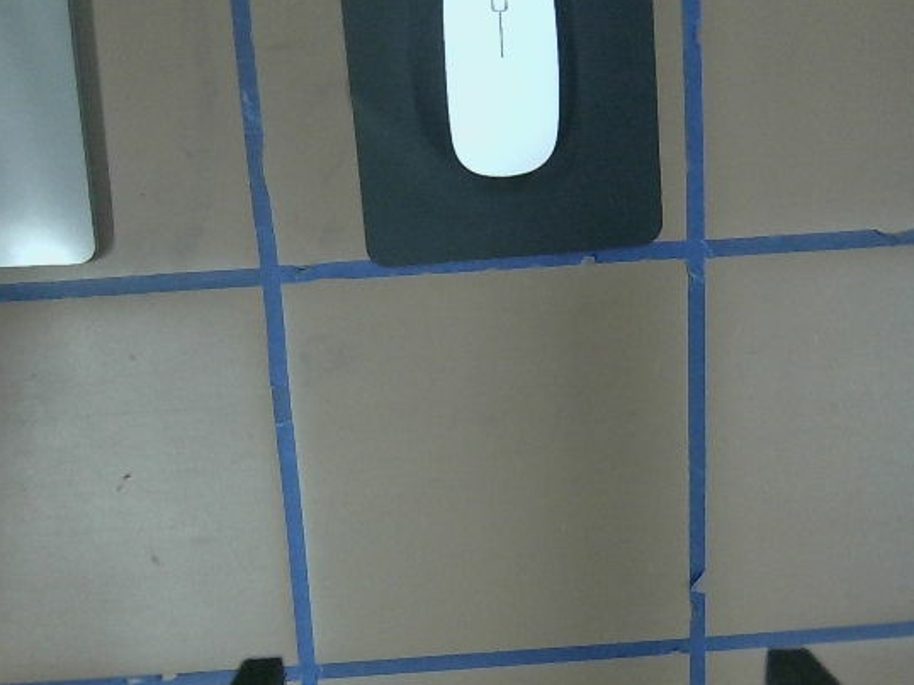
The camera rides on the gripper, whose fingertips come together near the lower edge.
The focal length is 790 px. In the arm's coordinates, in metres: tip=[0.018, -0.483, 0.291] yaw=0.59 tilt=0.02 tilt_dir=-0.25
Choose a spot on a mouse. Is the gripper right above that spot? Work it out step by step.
Mouse: at (502, 70)
Spot straight below the gripper: (477, 430)
Offset right in the picture ≈ 0.015 m
Offset up in the picture ≈ 0.192 m
Picture right, in the arm's axes = (cos(yaw), sin(yaw)) = (cos(0.59), sin(0.59)) = (0.831, 0.556)
Picture up, in the arm's axes = (-sin(yaw), cos(yaw)) = (-0.556, 0.831)
Move = offset right × picture right + offset up × picture up = 0.015 × (0.831, 0.556) + 0.192 × (-0.556, 0.831) = (-0.094, 0.168) m
New position = tip + move = (0.018, -0.483) + (-0.094, 0.168) = (-0.076, -0.315) m
Length of the move = √((-0.094)² + 0.168²) = 0.193 m
Lined up (within 0.02 m)? 0.193 ≥ 0.02, so no
